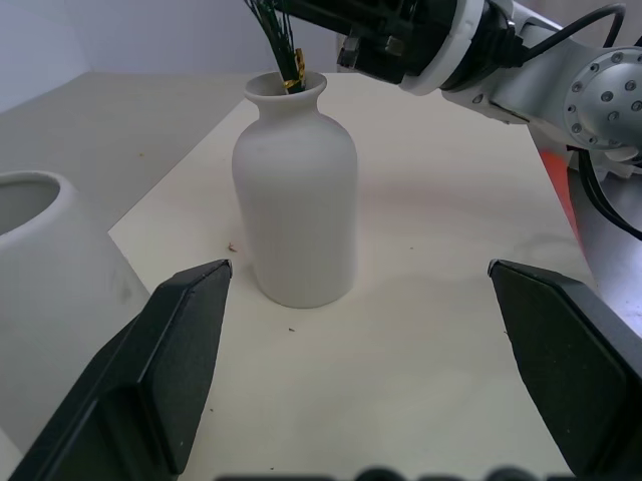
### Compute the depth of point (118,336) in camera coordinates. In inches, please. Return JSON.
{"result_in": 2.7}

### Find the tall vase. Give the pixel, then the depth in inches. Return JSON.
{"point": [45, 292], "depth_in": 4.9}

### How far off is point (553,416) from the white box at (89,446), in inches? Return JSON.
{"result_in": null}

